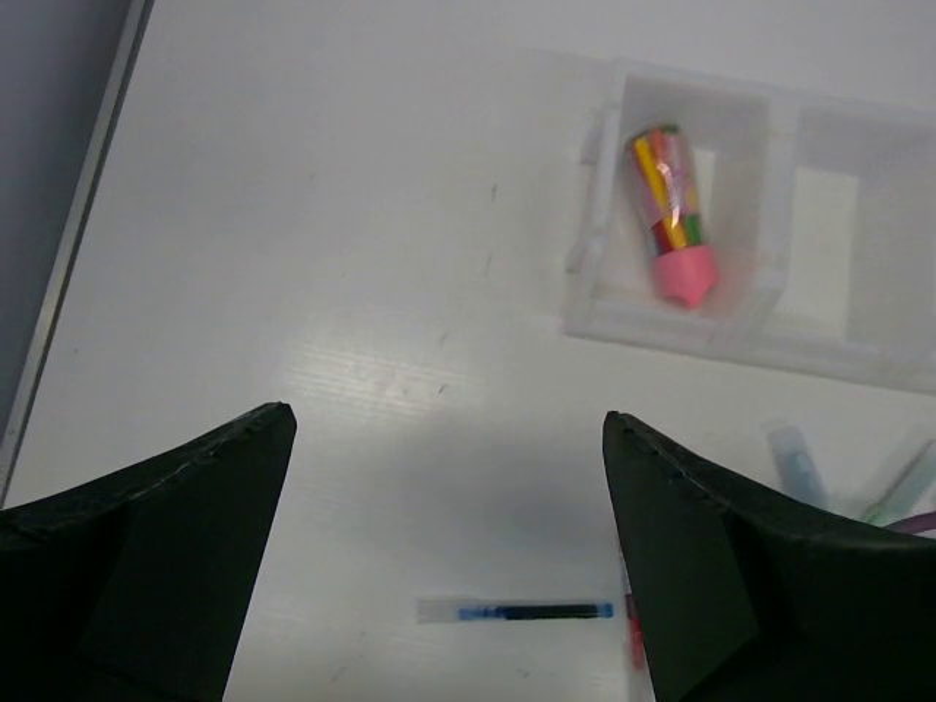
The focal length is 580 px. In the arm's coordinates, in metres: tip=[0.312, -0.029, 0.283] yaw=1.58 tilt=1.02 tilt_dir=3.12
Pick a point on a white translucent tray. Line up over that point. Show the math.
White translucent tray: at (816, 186)
Spot straight below the gripper: (440, 428)
Error right in the picture ≈ 0.298 m
Error up in the picture ≈ 0.195 m
Picture right, in the arm's axes = (cos(yaw), sin(yaw)) = (cos(1.58), sin(1.58)) = (-0.009, 1.000)
Picture up, in the arm's axes = (-sin(yaw), cos(yaw)) = (-1.000, -0.009)
Move = error right × picture right + error up × picture up = 0.298 × (-0.009, 1.000) + 0.195 × (-1.000, -0.009) = (-0.198, 0.296) m
Goal = tip + move = (0.312, -0.029) + (-0.198, 0.296) = (0.114, 0.267) m
Length of the move = √((-0.198)² + 0.296²) = 0.356 m
Already lined up (within 0.02 m)? 0.356 ≥ 0.02, so no
